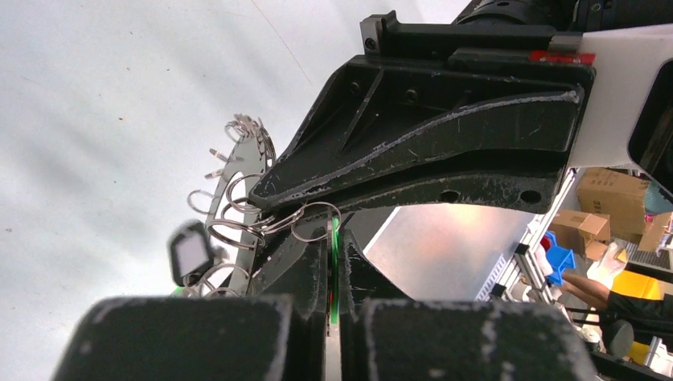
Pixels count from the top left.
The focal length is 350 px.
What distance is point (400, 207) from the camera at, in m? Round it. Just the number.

0.58

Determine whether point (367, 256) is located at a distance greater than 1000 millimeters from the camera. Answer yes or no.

No

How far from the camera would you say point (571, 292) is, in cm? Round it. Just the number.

241

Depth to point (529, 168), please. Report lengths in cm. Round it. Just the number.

13

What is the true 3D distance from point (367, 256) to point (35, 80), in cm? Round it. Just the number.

45

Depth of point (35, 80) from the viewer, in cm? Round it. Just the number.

30

